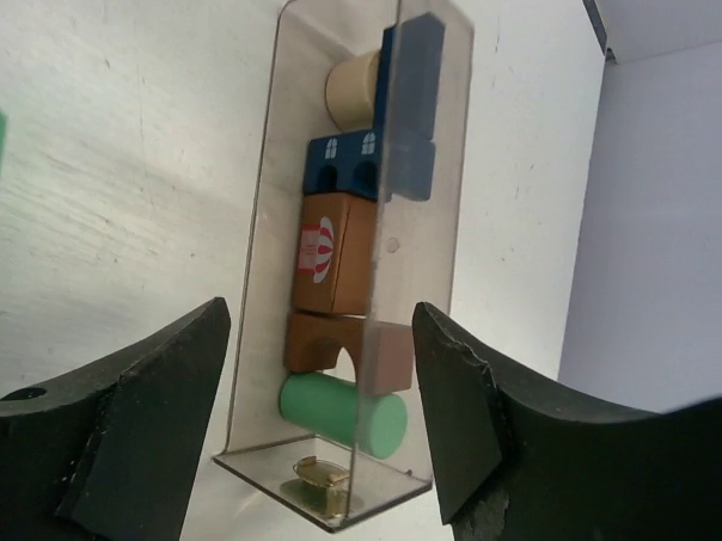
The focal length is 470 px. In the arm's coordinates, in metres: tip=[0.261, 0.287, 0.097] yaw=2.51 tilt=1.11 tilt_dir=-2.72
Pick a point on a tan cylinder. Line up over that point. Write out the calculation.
Tan cylinder: pixel (355, 88)
Spot straight below the gripper: (193, 297)
Error right in the picture ≈ 0.077 m
Error up in the picture ≈ 0.107 m
Picture right, in the arm's axes = (cos(yaw), sin(yaw)) = (cos(2.51), sin(2.51)) = (-0.807, 0.590)
Picture up, in the arm's axes = (-sin(yaw), cos(yaw)) = (-0.590, -0.807)
Move = error right * picture right + error up * picture up = 0.077 * (-0.807, 0.590) + 0.107 * (-0.590, -0.807) = (-0.125, -0.041) m
New position = tip + move = (0.261, 0.287) + (-0.125, -0.041) = (0.136, 0.246) m
Length of the move = sqrt((-0.125)^2 + (-0.041)^2) = 0.132 m
Lined up to begin with (within 0.02 m)? 0.132 >= 0.02, so no
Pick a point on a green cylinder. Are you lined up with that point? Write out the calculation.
Green cylinder: pixel (340, 412)
Spot straight below the gripper: (193, 297)
Error right in the picture ≈ 0.055 m
Error up in the picture ≈ -0.055 m
Picture right, in the arm's axes = (cos(yaw), sin(yaw)) = (cos(2.51), sin(2.51)) = (-0.807, 0.590)
Picture up, in the arm's axes = (-sin(yaw), cos(yaw)) = (-0.590, -0.807)
Move = error right * picture right + error up * picture up = 0.055 * (-0.807, 0.590) + (-0.055) * (-0.590, -0.807) = (-0.012, 0.077) m
New position = tip + move = (0.261, 0.287) + (-0.012, 0.077) = (0.249, 0.364) m
Length of the move = sqrt((-0.012)^2 + 0.077^2) = 0.078 m
Lined up (within 0.02 m)? 0.078 >= 0.02, so no
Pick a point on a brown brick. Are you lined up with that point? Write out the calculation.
Brown brick: pixel (331, 254)
Spot straight below the gripper: (193, 297)
Error right in the picture ≈ 0.058 m
Error up in the picture ≈ 0.020 m
Picture right, in the arm's axes = (cos(yaw), sin(yaw)) = (cos(2.51), sin(2.51)) = (-0.807, 0.590)
Picture up, in the arm's axes = (-sin(yaw), cos(yaw)) = (-0.590, -0.807)
Move = error right * picture right + error up * picture up = 0.058 * (-0.807, 0.590) + 0.020 * (-0.590, -0.807) = (-0.059, 0.018) m
New position = tip + move = (0.261, 0.287) + (-0.059, 0.018) = (0.202, 0.305) m
Length of the move = sqrt((-0.059)^2 + 0.018^2) = 0.062 m
Lined up (within 0.02 m)? 0.062 >= 0.02, so no
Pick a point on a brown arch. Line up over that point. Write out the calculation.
Brown arch: pixel (316, 340)
Spot straight below the gripper: (193, 297)
Error right in the picture ≈ 0.058 m
Error up in the picture ≈ -0.023 m
Picture right, in the arm's axes = (cos(yaw), sin(yaw)) = (cos(2.51), sin(2.51)) = (-0.807, 0.590)
Picture up, in the arm's axes = (-sin(yaw), cos(yaw)) = (-0.590, -0.807)
Move = error right * picture right + error up * picture up = 0.058 * (-0.807, 0.590) + (-0.023) * (-0.590, -0.807) = (-0.033, 0.053) m
New position = tip + move = (0.261, 0.287) + (-0.033, 0.053) = (0.228, 0.340) m
Length of the move = sqrt((-0.033)^2 + 0.053^2) = 0.062 m
Lined up to begin with (within 0.02 m)? 0.062 >= 0.02, so no
